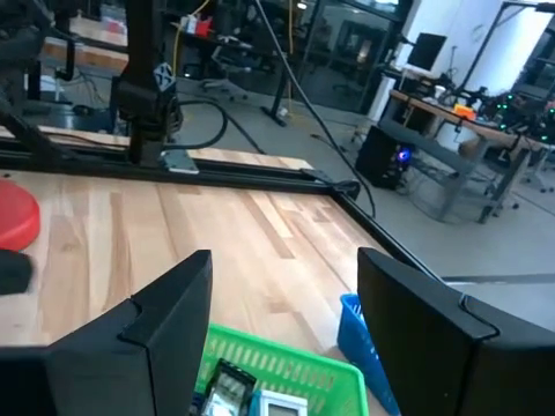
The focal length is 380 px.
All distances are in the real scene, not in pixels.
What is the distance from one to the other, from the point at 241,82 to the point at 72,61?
11.821 feet

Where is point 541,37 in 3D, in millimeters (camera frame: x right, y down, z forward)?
(2862, -1851, 4190)

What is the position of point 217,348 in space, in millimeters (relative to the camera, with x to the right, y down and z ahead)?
(-48, 111, 297)

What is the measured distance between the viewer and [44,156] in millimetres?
518

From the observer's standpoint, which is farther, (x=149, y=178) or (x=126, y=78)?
(x=149, y=178)

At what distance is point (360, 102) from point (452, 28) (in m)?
1.405

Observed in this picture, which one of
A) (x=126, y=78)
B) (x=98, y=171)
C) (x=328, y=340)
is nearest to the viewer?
(x=328, y=340)

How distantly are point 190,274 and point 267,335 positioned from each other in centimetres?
31.9

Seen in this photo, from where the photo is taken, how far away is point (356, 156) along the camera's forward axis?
399.0 cm

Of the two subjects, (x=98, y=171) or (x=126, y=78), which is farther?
(x=98, y=171)

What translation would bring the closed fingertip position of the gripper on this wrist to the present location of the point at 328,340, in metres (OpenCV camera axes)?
(0.050, 0.124, 0.298)

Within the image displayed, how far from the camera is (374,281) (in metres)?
0.095

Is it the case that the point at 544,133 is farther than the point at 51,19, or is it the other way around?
the point at 544,133

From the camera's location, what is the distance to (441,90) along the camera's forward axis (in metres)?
3.672

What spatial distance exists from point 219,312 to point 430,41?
172.83 inches

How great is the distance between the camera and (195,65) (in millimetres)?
4367

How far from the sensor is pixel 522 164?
3367mm

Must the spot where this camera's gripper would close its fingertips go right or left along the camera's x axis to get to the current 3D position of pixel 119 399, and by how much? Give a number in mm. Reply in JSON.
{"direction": "left", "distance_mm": 26}

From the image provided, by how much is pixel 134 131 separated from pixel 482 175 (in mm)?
3712

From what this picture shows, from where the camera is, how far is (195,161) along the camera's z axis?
2.209ft

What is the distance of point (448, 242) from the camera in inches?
115.88

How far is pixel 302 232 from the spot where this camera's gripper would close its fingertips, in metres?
0.491

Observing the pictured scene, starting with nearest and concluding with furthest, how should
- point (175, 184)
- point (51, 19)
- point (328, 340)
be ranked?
point (51, 19), point (328, 340), point (175, 184)

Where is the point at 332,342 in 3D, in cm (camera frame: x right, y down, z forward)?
(5.8, 14.3, 40.6)

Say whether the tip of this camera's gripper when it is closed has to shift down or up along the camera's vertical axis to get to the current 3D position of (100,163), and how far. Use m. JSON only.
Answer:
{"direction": "up", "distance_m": 0.085}

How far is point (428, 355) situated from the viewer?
0.073m

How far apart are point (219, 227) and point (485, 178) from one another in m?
3.619
